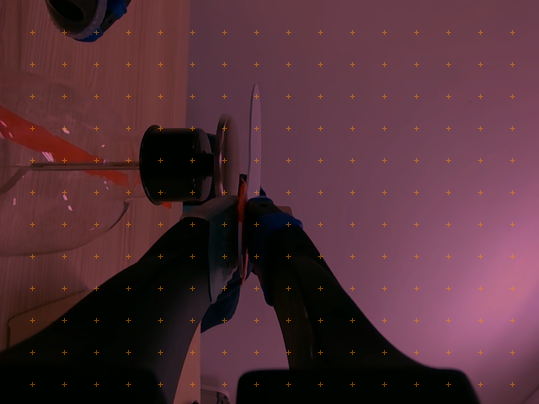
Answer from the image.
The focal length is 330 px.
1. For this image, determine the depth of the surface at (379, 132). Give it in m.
1.023 meters
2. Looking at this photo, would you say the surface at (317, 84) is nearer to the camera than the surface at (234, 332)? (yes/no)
yes
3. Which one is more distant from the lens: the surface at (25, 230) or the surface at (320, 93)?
the surface at (320, 93)
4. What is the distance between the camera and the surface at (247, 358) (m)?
1.725 meters
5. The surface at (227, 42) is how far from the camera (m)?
0.873 meters
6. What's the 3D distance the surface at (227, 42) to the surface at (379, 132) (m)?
0.520 meters
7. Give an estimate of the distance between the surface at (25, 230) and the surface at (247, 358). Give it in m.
1.700 meters
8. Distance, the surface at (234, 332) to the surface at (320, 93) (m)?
1.209 meters
